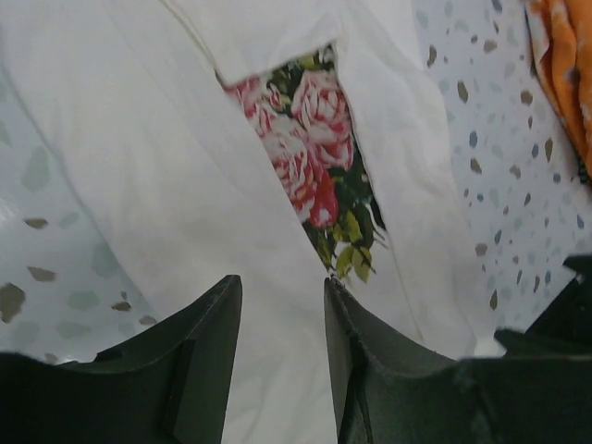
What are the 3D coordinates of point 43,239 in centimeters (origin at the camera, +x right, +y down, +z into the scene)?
(-14.0, 0.8, 19.3)

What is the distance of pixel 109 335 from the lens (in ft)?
0.692

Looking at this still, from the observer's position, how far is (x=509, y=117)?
1.204 feet

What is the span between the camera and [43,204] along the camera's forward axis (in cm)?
19.2

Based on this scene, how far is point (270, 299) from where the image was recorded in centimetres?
25.4

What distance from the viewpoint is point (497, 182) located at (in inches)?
14.31

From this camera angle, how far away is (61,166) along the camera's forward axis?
0.640 feet

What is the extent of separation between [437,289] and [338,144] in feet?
0.542

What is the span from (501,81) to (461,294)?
217 millimetres

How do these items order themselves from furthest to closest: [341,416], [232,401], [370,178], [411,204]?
[411,204]
[370,178]
[232,401]
[341,416]

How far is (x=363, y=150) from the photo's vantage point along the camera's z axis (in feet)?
0.931

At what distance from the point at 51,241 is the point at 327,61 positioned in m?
0.216

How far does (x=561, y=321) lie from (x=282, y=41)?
423 millimetres

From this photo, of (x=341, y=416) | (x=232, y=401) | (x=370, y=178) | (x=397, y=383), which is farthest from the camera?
(x=370, y=178)

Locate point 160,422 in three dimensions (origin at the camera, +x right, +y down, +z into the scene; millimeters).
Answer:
(-24, 33, 60)

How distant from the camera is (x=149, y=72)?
213 millimetres

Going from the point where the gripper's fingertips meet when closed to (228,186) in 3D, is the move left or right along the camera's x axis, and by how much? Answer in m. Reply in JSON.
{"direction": "left", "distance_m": 0.040}

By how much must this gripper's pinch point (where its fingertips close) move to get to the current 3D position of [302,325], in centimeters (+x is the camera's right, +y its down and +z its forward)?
(0.8, 4.9, 11.7)

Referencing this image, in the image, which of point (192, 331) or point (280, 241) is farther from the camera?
point (280, 241)

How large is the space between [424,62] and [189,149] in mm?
219

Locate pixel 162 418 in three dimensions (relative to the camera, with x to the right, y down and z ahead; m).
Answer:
(-0.024, 0.033, 0.061)

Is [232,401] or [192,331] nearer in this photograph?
[192,331]

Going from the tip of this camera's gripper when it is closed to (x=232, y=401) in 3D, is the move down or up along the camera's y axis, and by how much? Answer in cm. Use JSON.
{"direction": "down", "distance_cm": 9.7}

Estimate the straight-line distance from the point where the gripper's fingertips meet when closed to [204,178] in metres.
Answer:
0.111

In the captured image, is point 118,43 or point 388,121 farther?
point 388,121

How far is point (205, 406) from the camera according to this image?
90 millimetres

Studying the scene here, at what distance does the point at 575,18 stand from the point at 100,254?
45.7 cm
